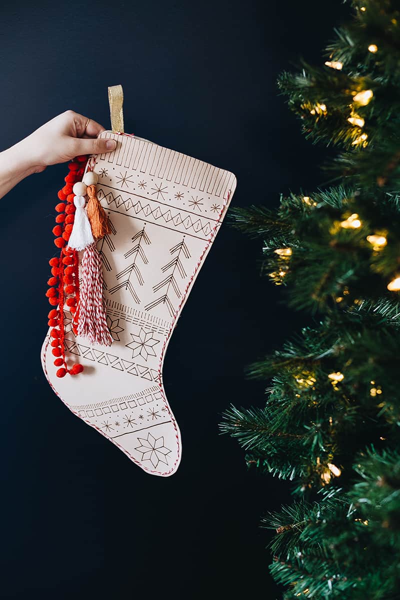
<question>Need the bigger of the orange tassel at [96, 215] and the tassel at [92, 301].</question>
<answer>The tassel</answer>
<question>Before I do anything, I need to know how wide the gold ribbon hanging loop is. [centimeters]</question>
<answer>Roughly 1.6cm</answer>
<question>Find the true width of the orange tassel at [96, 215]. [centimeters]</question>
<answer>Roughly 2.2cm</answer>
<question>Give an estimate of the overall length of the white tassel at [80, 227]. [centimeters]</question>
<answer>Roughly 6.9cm</answer>
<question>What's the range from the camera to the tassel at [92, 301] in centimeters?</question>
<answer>Roughly 88.0cm</answer>
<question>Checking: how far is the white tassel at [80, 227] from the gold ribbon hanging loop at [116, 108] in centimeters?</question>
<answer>Roughly 16.6cm</answer>
